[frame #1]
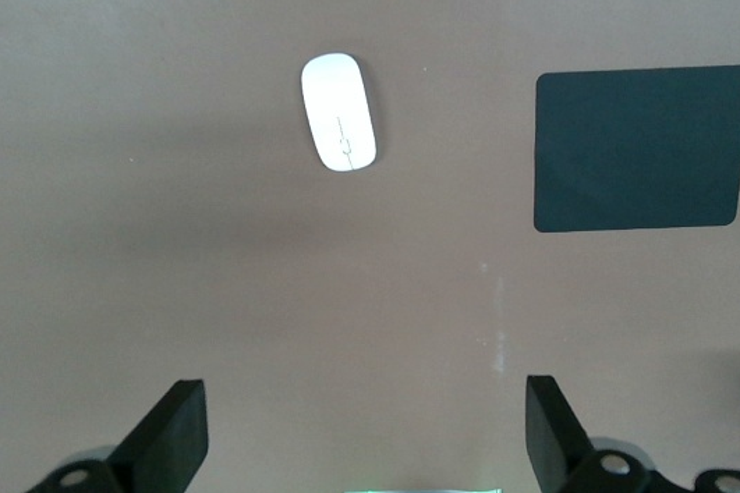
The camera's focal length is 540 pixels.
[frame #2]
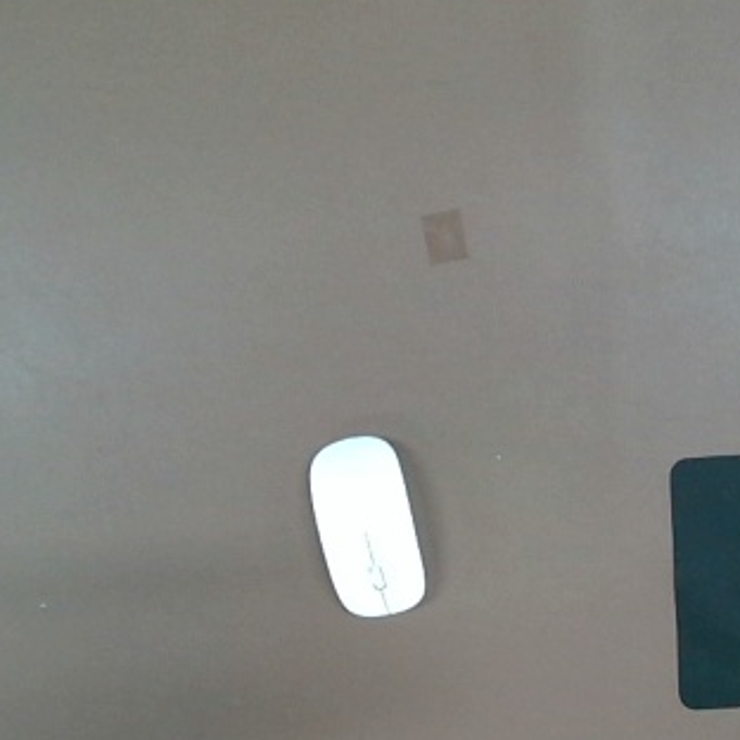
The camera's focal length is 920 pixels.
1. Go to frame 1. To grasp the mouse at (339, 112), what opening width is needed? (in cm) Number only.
5.9
